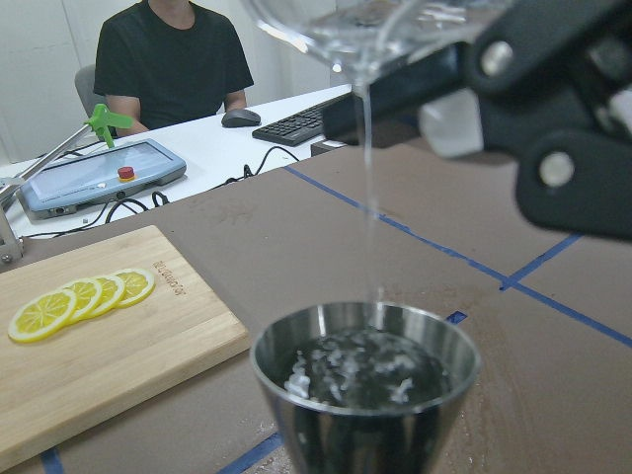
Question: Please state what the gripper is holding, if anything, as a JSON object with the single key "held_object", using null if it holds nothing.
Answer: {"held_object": "clear transparent container"}

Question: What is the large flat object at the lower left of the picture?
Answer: It is a wooden cutting board.

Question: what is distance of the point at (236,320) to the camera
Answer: ~39.0 cm

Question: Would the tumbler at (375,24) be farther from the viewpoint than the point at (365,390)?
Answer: nope

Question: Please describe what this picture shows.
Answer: A black robotic gripper pours a clear liquid from a transparent container into a metal cup on a brown table, beside a wooden board with lemon slices, while a person in a black shirt sits at a white desk in the background.

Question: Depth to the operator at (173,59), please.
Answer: ~146.3 cm

